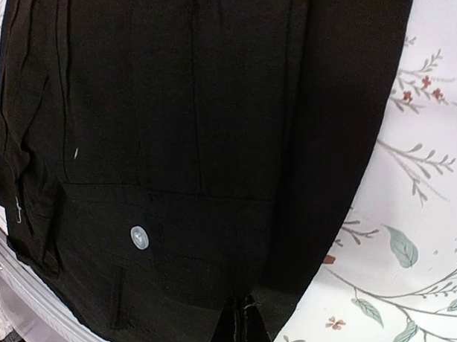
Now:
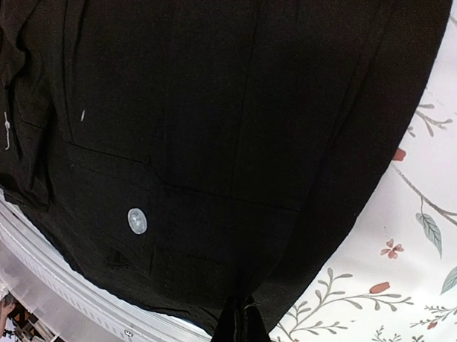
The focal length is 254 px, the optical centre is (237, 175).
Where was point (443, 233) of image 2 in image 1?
[381, 311]
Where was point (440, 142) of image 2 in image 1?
[368, 247]
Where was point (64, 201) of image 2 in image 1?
[72, 273]
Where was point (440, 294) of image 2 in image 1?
out of view
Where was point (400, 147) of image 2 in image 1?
[329, 254]
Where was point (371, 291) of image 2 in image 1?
out of view
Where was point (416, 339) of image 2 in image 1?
out of view
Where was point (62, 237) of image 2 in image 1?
[70, 298]
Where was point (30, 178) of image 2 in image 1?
[41, 252]
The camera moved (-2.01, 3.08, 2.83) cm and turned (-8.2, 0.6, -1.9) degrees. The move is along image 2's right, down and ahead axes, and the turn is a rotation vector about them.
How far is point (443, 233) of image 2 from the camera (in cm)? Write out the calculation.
Same point in image 1: (381, 311)
Lens distortion: too large to triangulate
Estimated depth ≈ 8.3 cm
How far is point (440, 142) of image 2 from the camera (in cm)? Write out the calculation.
Same point in image 1: (368, 247)
Lens distortion: too large to triangulate
Estimated depth ≈ 7.1 cm
